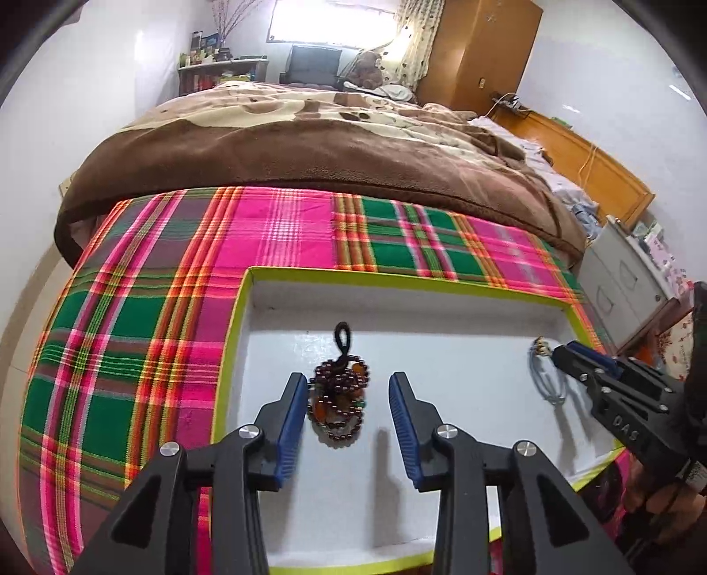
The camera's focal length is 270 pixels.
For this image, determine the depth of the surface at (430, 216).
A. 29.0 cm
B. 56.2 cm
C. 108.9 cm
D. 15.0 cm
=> A
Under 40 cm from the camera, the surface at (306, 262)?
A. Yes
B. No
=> A
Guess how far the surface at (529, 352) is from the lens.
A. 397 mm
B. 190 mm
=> B
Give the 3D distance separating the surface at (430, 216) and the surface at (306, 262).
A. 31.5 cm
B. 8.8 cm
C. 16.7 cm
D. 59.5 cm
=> C
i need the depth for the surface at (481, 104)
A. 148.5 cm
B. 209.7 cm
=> A
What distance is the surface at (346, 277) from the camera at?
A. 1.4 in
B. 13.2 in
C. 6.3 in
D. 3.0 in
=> C
